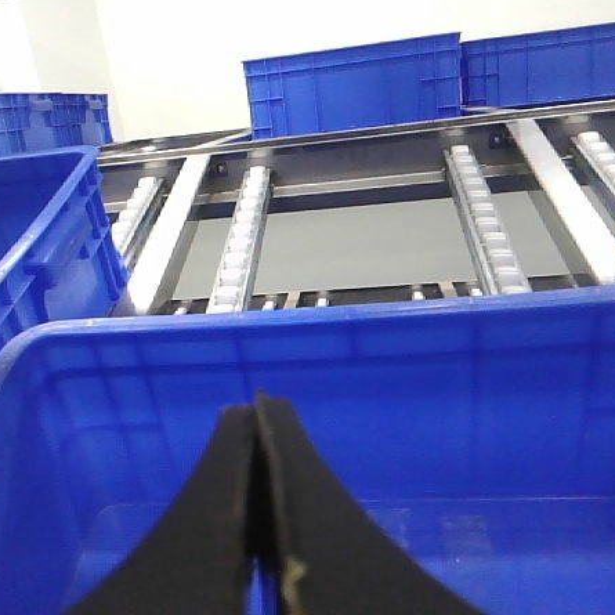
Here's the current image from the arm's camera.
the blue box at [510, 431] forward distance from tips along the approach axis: 27.0 cm
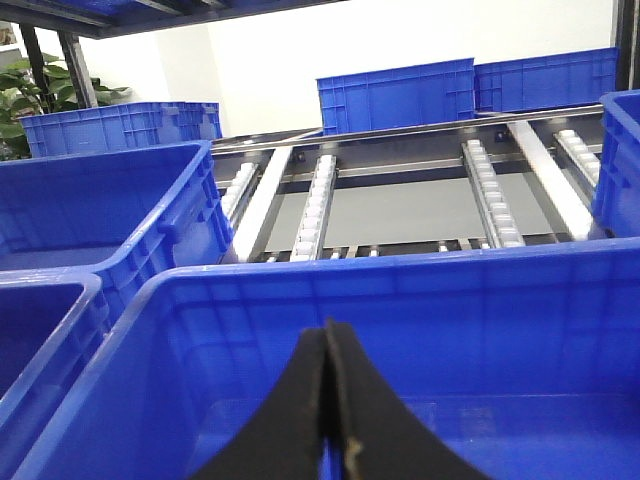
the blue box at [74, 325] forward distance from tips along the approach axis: 24.7 cm
